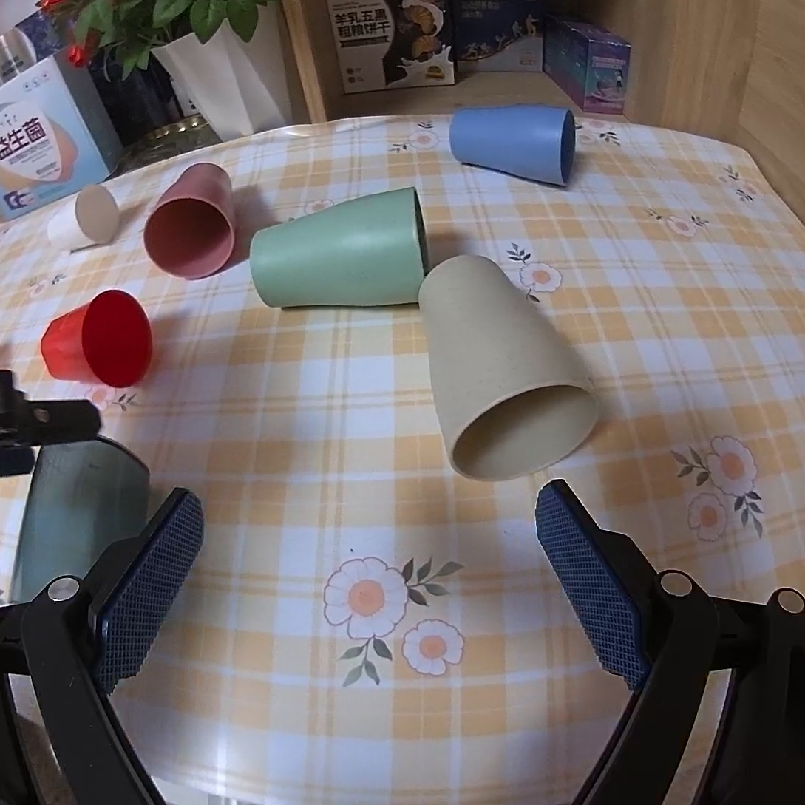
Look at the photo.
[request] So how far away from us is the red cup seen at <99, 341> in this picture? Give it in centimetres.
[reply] 25.9 centimetres
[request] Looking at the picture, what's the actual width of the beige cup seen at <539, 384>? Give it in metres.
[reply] 0.064 metres
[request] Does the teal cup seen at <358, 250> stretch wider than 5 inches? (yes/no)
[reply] no
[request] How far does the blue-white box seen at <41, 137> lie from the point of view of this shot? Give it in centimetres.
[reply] 50.7 centimetres
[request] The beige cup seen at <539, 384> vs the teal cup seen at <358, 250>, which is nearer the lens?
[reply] the beige cup
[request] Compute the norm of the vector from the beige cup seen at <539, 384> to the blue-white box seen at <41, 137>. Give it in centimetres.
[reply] 75.9 centimetres
